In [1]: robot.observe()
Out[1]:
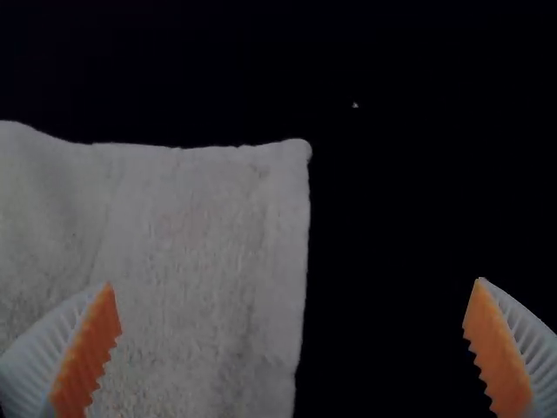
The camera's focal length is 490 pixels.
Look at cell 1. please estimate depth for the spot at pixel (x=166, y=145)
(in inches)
7.8 inches.
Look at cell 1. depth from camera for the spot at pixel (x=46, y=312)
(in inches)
6.2 inches.
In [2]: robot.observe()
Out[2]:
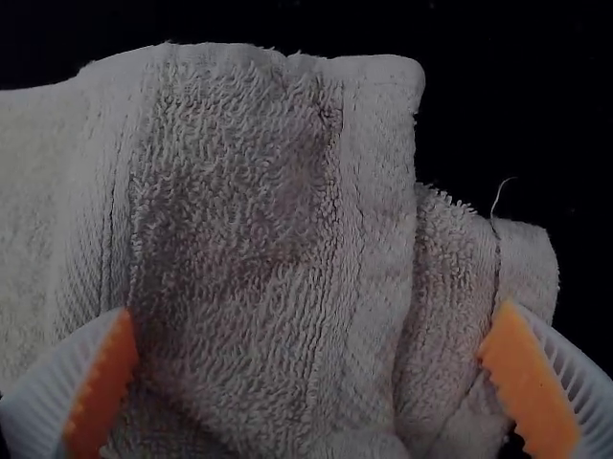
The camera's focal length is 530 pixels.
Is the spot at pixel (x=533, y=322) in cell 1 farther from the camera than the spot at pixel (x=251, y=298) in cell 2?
No.
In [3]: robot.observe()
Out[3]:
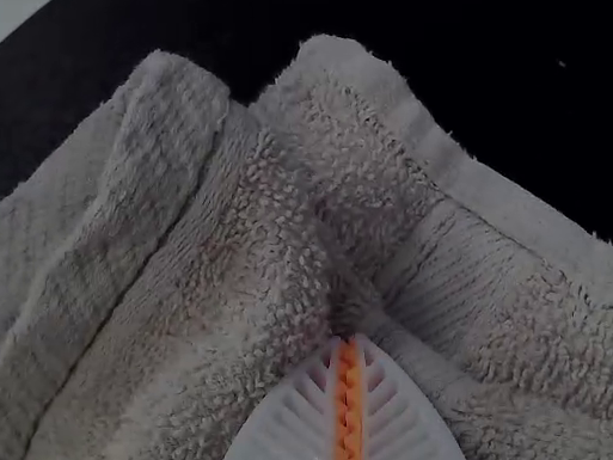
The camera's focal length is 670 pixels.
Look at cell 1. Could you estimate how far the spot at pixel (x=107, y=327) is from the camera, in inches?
4.6 inches.
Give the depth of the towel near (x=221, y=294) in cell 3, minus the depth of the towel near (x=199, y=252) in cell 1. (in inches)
-1.7 inches.
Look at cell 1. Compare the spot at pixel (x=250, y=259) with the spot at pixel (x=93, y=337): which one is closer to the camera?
The spot at pixel (x=93, y=337).
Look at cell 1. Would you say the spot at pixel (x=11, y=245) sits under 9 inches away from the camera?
Yes.
